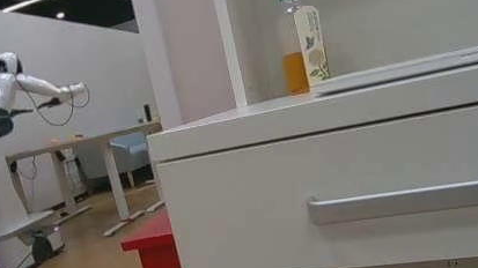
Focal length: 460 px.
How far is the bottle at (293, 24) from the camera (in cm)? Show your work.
True span ≈ 6.0 cm
Edge pixels: (278, 28), (318, 20)
Span in the image = √((318 − 278)² + (28 − 20)²) = 41 px
Distance from the camera = focal length × true span / span in the image = 460 × 6.0 / 41 = 67.3 cm
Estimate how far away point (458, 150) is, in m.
0.341
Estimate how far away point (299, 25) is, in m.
0.671
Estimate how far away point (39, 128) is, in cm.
461.0
